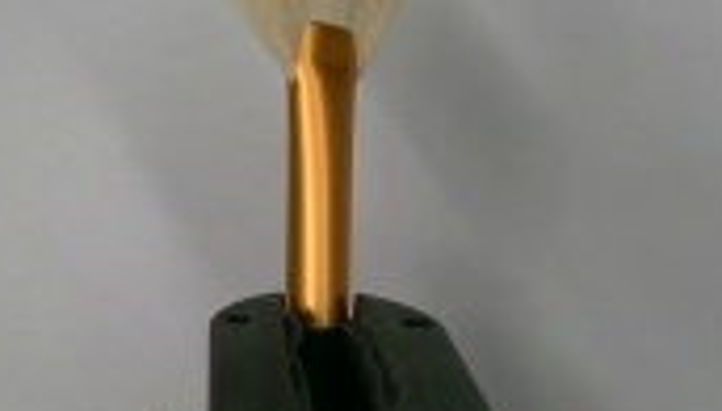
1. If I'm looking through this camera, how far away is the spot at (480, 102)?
15.5 centimetres
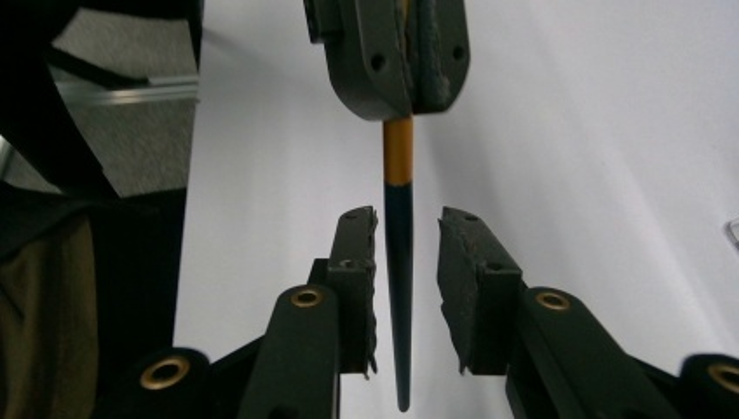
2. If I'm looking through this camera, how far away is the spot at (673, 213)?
22.4 centimetres
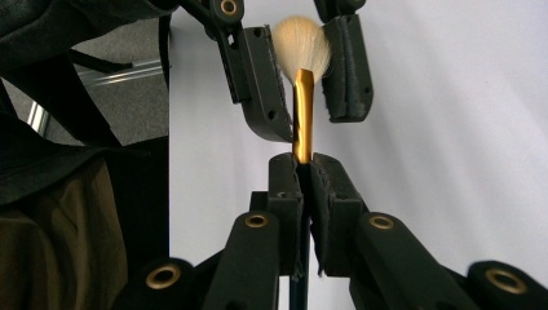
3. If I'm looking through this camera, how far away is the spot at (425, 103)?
22.4 centimetres
